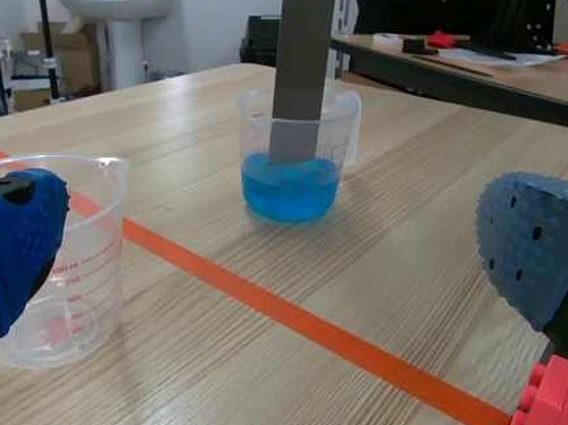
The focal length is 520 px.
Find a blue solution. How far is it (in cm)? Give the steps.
Location: (293, 192)
Opposite edges: (242, 184), (335, 192)
Size in pixels = √((335 - 242)² + (192 - 184)²) = 93 px
Real size ≈ 7.2 cm
Distance = focal length × real size / size in pixels = 520 × 7.2 / 93 = 40.3 cm
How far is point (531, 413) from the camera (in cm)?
20.7
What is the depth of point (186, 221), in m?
0.40
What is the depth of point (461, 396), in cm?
25.1
